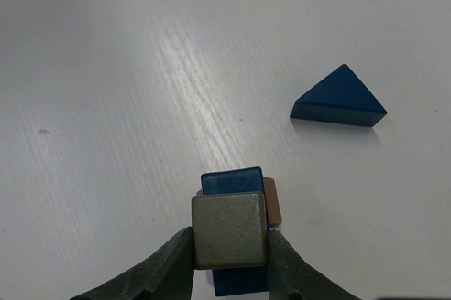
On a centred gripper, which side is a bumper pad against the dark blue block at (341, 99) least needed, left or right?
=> left
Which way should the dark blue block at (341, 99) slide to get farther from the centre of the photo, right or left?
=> right
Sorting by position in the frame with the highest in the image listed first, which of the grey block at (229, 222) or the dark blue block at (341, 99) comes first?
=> the dark blue block
